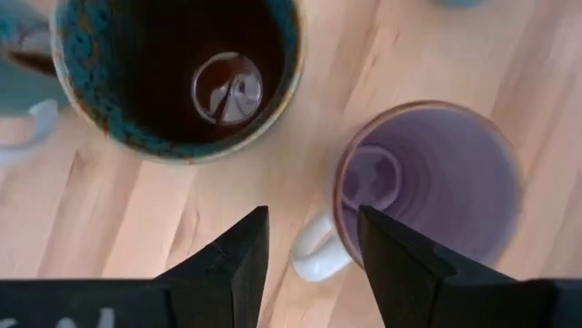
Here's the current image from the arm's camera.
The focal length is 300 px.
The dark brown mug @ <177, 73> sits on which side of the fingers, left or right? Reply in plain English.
With the gripper as reference, the dark brown mug @ <177, 73> sits to the left.
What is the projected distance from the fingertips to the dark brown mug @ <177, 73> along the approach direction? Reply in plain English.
Along where the gripper points, the separation between its tips and the dark brown mug @ <177, 73> is 4.5 inches.
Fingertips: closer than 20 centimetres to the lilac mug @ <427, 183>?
yes
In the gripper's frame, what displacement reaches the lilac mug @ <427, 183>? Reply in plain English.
The TCP reaches the lilac mug @ <427, 183> after a tool-frame translation of 3.0 inches to the right, 0.8 inches down and 3.0 inches forward.
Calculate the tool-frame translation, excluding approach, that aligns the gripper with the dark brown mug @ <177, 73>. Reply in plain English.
Aligning the claw with the dark brown mug @ <177, 73> in the gripper's own frame takes 3.4 inches to the left and 1.7 inches up.
